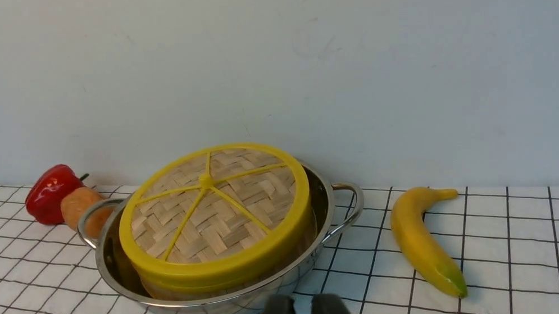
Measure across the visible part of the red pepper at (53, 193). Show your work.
Actual size ≈ 9.3 cm
Opposite edges: (38, 221), (68, 167)
Size in the image = √((68 − 38)² + (221 − 167)²) = 62 px
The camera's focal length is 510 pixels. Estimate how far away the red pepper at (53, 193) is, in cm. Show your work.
Depth = focal length × actual size / size in the image = 510 × 9.3 / 62 = 76.5 cm
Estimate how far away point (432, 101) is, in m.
0.62
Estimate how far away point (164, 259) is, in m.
0.53
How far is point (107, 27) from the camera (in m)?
0.67
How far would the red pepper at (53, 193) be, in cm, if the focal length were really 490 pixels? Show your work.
Depth = focal length × actual size / size in the image = 490 × 9.3 / 62 = 73.5 cm
